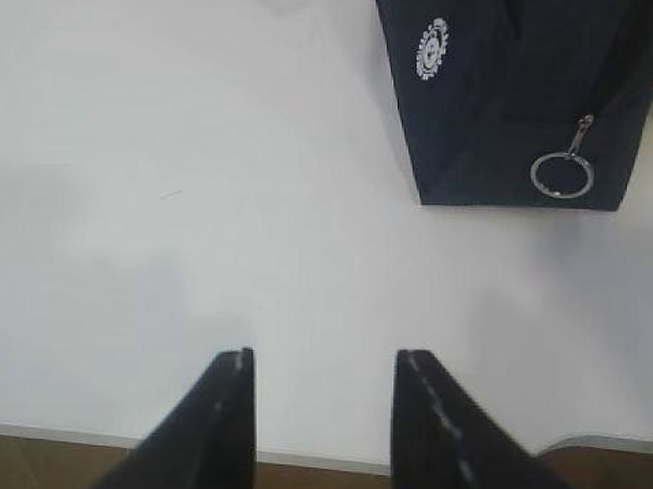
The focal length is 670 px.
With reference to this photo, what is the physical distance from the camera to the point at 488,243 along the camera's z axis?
36.7 centimetres

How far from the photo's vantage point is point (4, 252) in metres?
0.34

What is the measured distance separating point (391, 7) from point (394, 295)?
0.661ft

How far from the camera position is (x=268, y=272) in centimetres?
34.8

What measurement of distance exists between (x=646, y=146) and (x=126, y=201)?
12.35 inches

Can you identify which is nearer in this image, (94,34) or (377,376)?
(377,376)

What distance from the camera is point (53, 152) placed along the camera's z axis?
0.38 meters

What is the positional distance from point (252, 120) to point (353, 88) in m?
0.07

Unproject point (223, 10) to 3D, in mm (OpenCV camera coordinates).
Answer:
(-72, -164, 465)

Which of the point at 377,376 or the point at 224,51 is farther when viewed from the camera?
the point at 224,51

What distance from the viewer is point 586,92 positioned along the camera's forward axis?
296mm

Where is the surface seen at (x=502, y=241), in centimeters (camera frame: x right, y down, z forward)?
(9.6, -0.2, 36.9)

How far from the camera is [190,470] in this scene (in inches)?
3.16

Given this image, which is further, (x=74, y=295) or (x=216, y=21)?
(x=216, y=21)

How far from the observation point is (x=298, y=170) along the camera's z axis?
38.7 centimetres

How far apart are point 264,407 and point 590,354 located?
0.16m

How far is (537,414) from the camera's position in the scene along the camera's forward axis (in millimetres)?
315

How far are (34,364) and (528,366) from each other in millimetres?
232

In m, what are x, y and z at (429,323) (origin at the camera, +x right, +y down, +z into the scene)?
(0.051, 0.039, 0.338)

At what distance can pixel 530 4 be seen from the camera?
0.28 m

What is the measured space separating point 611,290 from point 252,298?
0.19 meters
